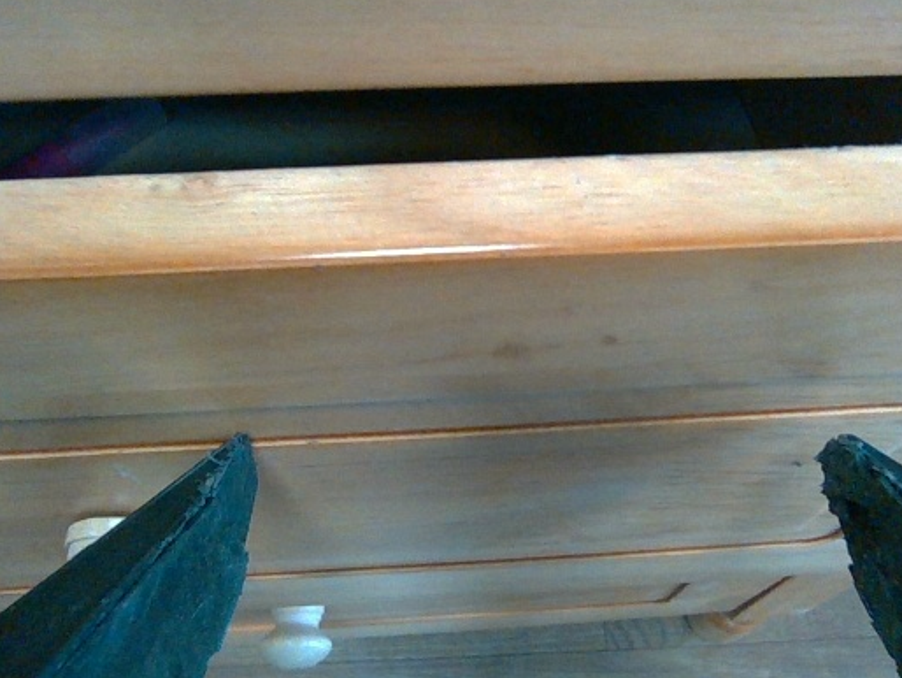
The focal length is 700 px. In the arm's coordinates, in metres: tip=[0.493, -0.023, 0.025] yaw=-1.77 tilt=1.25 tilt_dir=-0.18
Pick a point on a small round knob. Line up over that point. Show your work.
Small round knob: pixel (295, 645)
Spot straight below the gripper: (529, 451)
Offset right in the image: about -0.073 m
Offset up in the image: about 0.016 m (as if seen from straight overhead; perspective puts the point's pixel below the landing spot)
Image right, in the arm's axes = (cos(yaw), sin(yaw)) = (cos(-1.77), sin(-1.77)) = (-0.198, -0.980)
Image up, in the arm's axes = (-sin(yaw), cos(yaw)) = (0.980, -0.198)
Move = offset right * image right + offset up * image up = -0.073 * (-0.198, -0.980) + 0.016 * (0.980, -0.198) = (0.030, 0.068) m
New position = tip + move = (0.493, -0.023) + (0.030, 0.068) = (0.523, 0.045) m
Distance to move = sqrt(0.030^2 + 0.068^2) = 0.074 m
Lined up before the move (within 0.02 m)? 0.074 >= 0.02, so no
